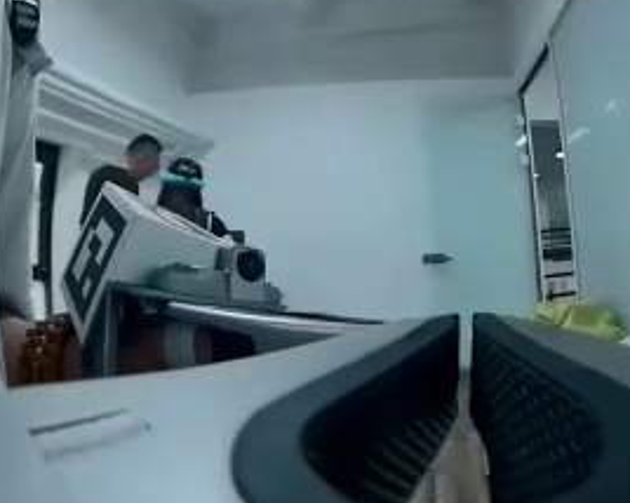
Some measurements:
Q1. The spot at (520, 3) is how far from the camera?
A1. Roughly 1.890 meters from the viewpoint.

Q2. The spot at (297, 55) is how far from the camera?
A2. Roughly 3.153 meters from the viewpoint.

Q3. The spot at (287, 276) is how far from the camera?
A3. Roughly 3.245 meters from the viewpoint.

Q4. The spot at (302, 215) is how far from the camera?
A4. Roughly 3.172 meters from the viewpoint.

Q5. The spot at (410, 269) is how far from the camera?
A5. Roughly 2.862 meters from the viewpoint.

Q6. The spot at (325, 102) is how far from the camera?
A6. Roughly 3.062 meters from the viewpoint.

